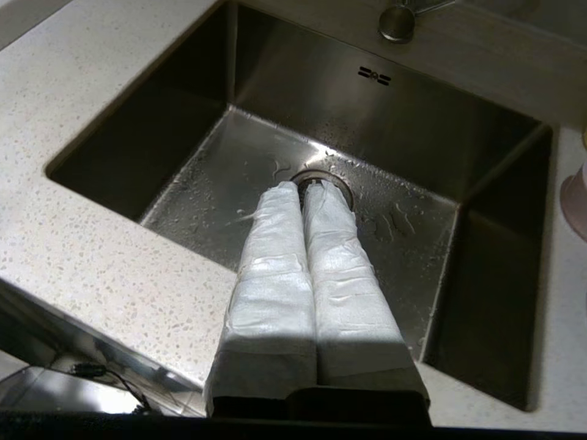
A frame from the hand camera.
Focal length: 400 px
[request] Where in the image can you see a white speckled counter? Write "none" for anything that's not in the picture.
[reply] (21, 201)
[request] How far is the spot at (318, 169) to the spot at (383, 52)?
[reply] Looks like 8.6 inches.
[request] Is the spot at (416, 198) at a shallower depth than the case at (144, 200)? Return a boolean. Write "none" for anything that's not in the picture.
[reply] none
